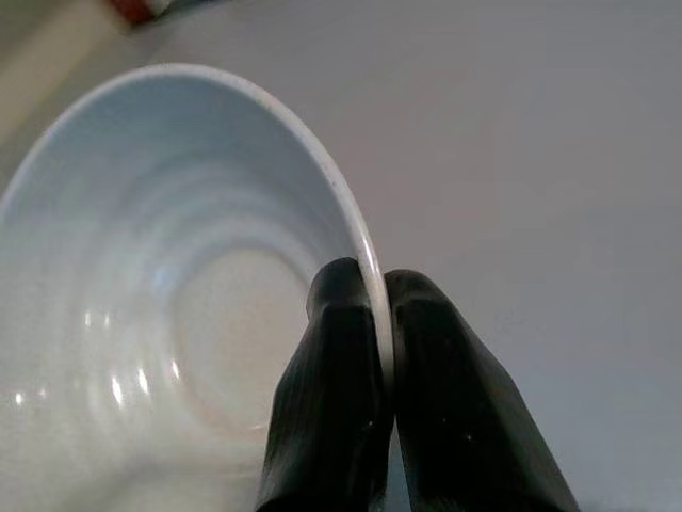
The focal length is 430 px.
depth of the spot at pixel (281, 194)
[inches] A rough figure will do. 5in from the camera.
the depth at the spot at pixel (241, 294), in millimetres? About 148mm from the camera.
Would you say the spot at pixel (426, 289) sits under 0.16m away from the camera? Yes.
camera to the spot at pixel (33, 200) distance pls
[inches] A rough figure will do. Roughly 6in from the viewpoint.
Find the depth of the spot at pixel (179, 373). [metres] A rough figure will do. The spot at pixel (179, 373) sits about 0.16m away.
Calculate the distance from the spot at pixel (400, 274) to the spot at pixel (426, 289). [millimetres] Around 8mm.
